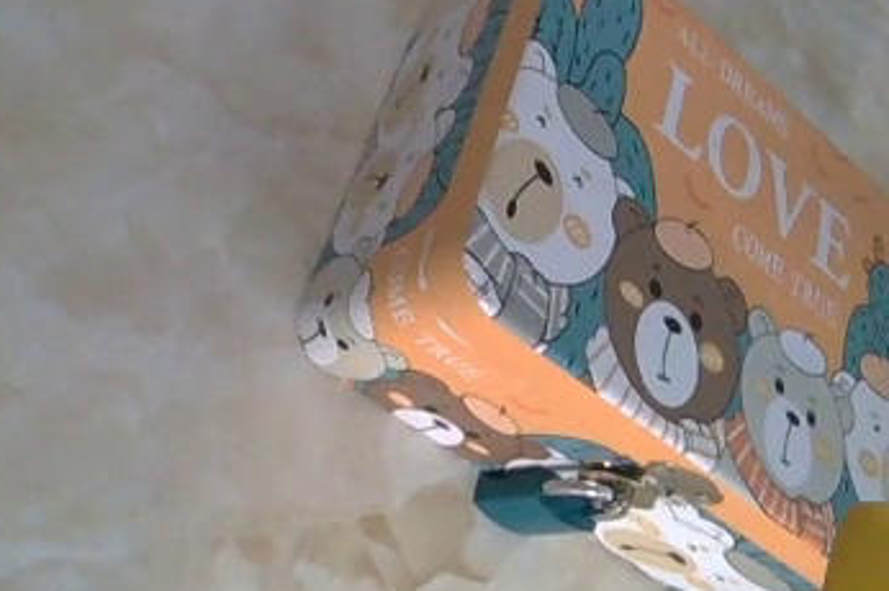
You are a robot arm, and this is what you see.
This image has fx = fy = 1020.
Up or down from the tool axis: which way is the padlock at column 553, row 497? down
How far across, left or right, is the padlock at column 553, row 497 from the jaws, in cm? right 6.2 cm
